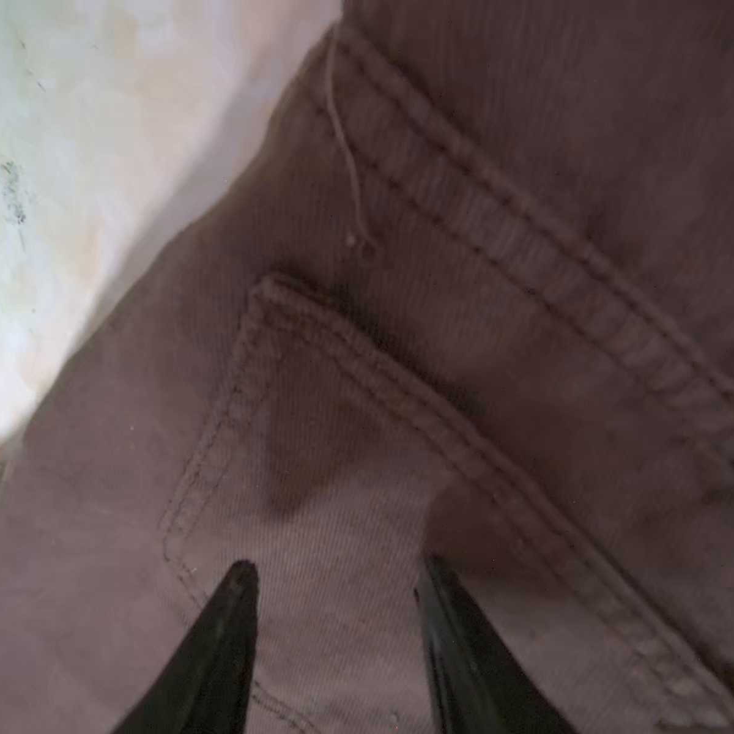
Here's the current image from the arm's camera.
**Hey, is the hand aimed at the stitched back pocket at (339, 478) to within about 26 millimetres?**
Yes.

